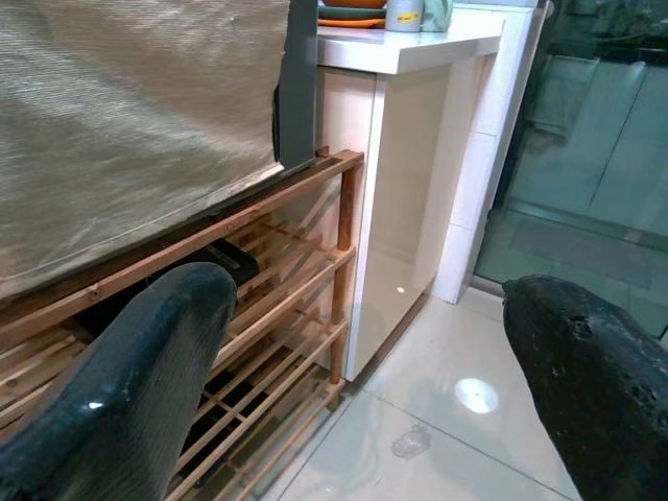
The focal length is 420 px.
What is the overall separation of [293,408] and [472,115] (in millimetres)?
787

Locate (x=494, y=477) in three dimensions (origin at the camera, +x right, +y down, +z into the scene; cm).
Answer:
(33.0, 47.0, 85.8)

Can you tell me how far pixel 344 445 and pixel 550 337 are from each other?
917 mm

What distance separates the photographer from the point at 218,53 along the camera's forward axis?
1.292ft

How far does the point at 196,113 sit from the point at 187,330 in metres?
0.367

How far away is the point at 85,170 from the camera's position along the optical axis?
0.330m

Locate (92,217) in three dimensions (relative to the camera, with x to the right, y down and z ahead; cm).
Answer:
(-19.6, -2.3, 34.7)

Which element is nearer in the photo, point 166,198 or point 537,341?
point 537,341

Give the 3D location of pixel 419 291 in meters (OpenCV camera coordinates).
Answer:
(0.233, 0.122, 1.133)

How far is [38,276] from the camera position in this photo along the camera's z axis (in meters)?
0.329

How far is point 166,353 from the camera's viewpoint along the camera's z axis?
69 millimetres

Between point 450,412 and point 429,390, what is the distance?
0.229 ft

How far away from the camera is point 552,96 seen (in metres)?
1.065

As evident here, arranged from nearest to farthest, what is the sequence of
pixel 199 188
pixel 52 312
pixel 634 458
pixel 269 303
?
pixel 634 458
pixel 52 312
pixel 199 188
pixel 269 303

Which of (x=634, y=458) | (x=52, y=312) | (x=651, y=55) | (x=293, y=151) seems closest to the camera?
(x=634, y=458)

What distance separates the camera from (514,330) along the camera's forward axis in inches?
3.76

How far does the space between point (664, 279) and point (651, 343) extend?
1.306 metres

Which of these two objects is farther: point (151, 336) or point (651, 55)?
point (651, 55)

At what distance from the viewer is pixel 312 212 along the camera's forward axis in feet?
2.534

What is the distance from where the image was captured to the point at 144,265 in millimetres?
398

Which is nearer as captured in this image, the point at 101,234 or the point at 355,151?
the point at 101,234

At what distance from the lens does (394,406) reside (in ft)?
3.213

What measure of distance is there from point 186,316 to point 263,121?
17.27 inches
